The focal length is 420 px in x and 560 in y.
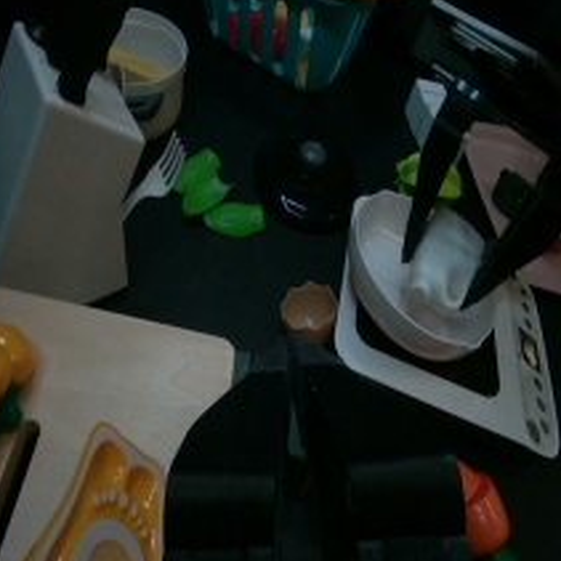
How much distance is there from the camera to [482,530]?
26.1 cm

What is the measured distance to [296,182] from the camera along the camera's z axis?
409mm

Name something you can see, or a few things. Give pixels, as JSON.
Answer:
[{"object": "white knife block", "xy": [43, 131]}, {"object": "teal basket", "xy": [312, 11]}]

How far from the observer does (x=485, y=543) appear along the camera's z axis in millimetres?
261

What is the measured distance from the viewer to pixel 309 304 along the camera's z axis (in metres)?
0.337
